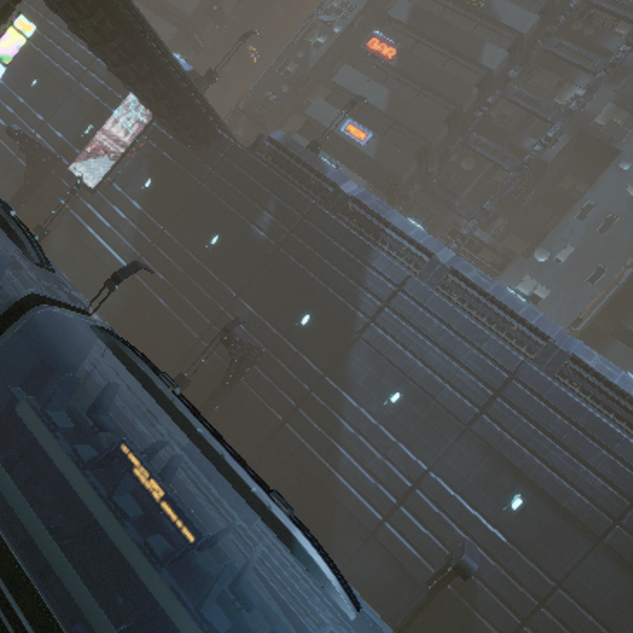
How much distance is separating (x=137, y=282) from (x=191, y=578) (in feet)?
72.7

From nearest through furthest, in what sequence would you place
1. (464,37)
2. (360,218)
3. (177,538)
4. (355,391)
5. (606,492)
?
1. (177,538)
2. (606,492)
3. (355,391)
4. (360,218)
5. (464,37)

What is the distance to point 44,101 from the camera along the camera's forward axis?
110 feet

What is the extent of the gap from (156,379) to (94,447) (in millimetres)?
2061

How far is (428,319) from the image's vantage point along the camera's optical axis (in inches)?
973

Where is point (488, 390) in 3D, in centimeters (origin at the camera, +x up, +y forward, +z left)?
(-302, 2357, -701)

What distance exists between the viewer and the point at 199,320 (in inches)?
1081

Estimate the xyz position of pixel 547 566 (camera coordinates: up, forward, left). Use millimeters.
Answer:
(-9466, 21871, -8656)

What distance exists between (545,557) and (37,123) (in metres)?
35.5

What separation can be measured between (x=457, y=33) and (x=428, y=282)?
2189 centimetres

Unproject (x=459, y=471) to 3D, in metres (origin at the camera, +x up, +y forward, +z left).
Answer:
(-6.33, 23.31, -5.75)

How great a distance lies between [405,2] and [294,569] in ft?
123

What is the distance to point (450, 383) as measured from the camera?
2392 cm

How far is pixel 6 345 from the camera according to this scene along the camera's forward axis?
9.18 metres

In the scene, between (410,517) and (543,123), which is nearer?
(410,517)

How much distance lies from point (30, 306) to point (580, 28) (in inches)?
1654

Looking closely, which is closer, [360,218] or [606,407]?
[606,407]

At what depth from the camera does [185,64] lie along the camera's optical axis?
1274 inches

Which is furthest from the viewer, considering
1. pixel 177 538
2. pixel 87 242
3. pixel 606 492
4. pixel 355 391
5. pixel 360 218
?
pixel 87 242

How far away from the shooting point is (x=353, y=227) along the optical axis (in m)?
27.3

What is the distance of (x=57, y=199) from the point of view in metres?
31.4

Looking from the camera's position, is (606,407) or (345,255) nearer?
(606,407)

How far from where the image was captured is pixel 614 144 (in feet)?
121
